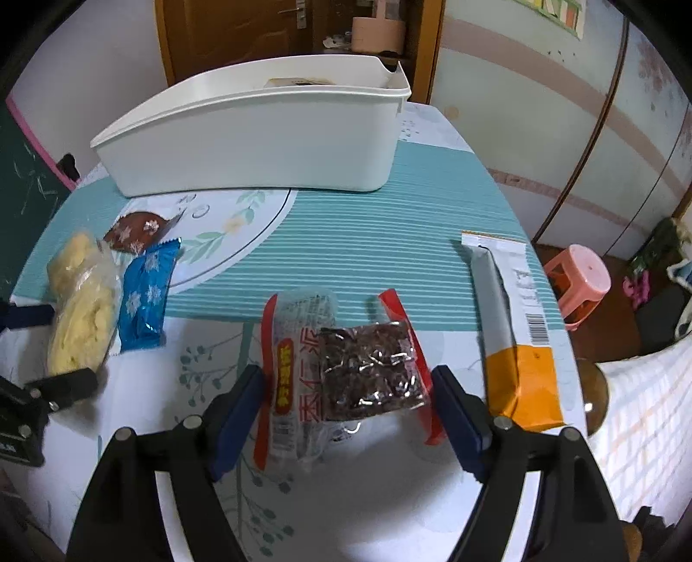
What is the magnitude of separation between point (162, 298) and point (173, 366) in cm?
4.3

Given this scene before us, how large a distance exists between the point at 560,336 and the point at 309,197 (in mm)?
212

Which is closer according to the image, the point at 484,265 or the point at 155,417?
the point at 155,417

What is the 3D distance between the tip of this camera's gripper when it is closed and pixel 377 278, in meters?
0.057

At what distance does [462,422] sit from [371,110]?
0.542 ft

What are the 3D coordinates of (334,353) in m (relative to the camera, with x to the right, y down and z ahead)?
(-0.005, 0.022, 0.103)

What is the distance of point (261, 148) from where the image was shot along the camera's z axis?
0.162 m

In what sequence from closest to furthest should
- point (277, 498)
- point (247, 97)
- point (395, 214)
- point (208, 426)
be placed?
point (208, 426) → point (277, 498) → point (247, 97) → point (395, 214)

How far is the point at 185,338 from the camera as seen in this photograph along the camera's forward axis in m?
0.130

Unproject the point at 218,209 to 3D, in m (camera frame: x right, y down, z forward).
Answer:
(-0.104, -0.072, 0.188)

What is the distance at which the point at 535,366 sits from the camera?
10.5 cm

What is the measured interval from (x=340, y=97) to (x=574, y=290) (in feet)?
3.242

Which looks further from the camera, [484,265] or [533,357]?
[484,265]

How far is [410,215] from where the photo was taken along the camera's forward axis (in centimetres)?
18.6

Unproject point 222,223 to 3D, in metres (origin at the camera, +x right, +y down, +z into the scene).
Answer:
(-0.094, -0.056, 0.179)

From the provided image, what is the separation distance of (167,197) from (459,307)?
0.269 metres

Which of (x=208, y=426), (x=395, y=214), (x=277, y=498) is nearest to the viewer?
(x=208, y=426)

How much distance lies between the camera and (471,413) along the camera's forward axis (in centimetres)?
7.5

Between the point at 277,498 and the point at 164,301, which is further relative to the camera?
the point at 164,301

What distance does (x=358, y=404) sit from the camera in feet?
0.310

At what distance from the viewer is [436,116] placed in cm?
32.6

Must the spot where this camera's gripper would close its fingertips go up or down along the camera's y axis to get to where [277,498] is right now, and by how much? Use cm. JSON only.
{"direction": "down", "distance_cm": 5.4}

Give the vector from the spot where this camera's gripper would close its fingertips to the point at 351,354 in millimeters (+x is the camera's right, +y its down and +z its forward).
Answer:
(1, -14, -27)

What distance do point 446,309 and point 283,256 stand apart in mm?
104

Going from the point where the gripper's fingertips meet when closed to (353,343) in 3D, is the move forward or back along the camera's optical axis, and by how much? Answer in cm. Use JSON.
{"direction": "back", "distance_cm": 2.5}

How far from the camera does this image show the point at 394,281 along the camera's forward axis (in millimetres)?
154

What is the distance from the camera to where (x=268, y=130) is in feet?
0.486
